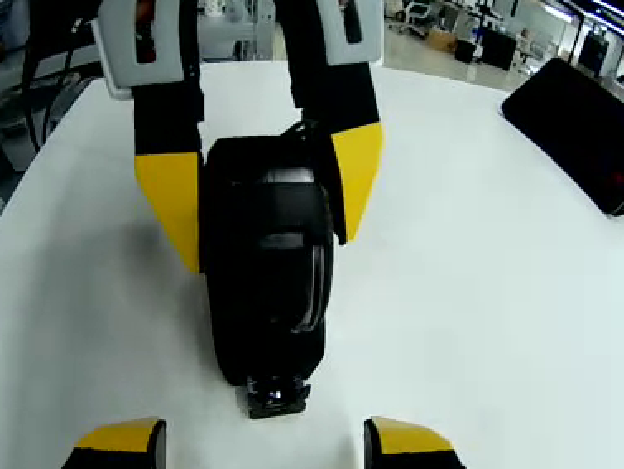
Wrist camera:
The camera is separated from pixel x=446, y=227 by 0.24 m.
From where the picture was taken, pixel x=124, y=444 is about 0.07 m away.
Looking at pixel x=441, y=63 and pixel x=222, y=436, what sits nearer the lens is pixel x=222, y=436.
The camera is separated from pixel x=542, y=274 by 0.22 m.
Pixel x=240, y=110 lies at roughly 0.33 m from the camera.
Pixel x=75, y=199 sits 0.21 m from the camera.
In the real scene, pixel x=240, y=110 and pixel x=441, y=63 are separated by 3.70 m, point to point.
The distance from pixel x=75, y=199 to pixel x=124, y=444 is 0.20 m.
